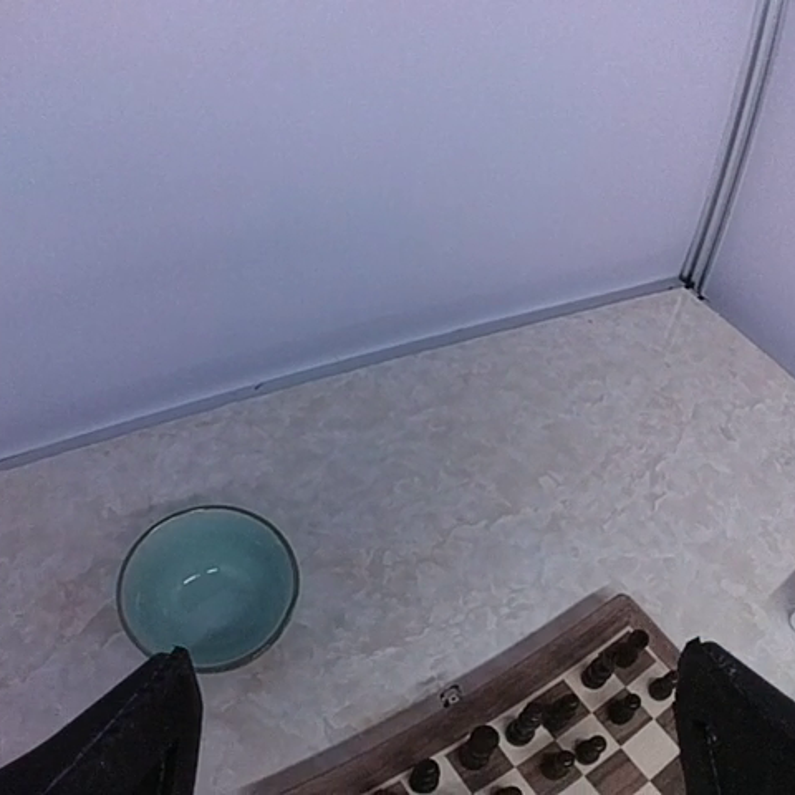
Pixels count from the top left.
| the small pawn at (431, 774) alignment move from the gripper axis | 0.001 meters right / 0.228 meters down |
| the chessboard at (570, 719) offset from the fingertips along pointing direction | 0.137 meters |
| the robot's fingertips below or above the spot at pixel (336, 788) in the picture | above |
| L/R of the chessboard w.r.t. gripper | right |
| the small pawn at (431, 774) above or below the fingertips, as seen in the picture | below |
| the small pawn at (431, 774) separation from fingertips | 0.249 meters |
